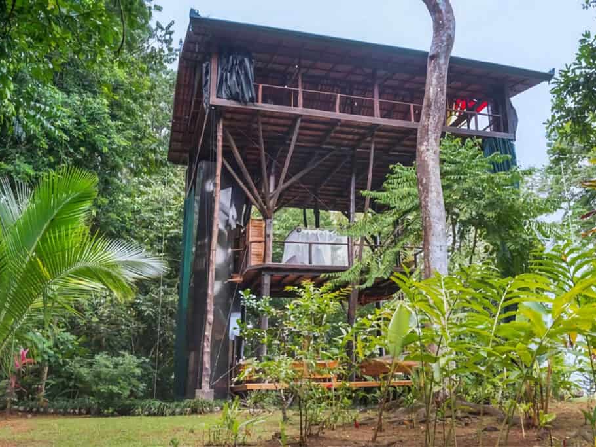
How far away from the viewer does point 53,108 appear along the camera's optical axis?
7319mm

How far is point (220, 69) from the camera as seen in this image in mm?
10357

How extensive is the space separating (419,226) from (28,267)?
16.5ft

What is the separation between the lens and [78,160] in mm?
11183

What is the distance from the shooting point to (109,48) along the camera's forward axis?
4002 mm

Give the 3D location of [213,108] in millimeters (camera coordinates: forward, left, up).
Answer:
(10292, 1647, 2234)

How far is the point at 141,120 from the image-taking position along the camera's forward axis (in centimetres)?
1283

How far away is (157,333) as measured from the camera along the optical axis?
658 inches

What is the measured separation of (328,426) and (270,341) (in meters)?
0.75

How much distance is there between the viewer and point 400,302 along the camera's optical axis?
7.76 ft

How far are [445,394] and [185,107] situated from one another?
35.8 ft

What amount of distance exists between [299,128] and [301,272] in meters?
3.12

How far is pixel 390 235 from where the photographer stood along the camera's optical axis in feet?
25.2

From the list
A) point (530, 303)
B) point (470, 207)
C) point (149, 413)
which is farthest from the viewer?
point (149, 413)

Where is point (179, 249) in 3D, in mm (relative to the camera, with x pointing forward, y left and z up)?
(16685, 3751, -808)

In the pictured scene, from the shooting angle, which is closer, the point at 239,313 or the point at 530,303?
the point at 530,303

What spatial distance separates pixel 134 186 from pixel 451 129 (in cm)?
822

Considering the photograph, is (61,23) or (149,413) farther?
(149,413)

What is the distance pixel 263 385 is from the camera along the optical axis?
7.03m

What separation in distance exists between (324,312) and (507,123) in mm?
10100

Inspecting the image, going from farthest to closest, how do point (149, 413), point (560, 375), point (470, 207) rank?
point (149, 413)
point (470, 207)
point (560, 375)

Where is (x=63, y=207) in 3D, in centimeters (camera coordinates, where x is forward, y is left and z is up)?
(367, 164, 11)

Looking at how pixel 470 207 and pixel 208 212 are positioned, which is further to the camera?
pixel 208 212
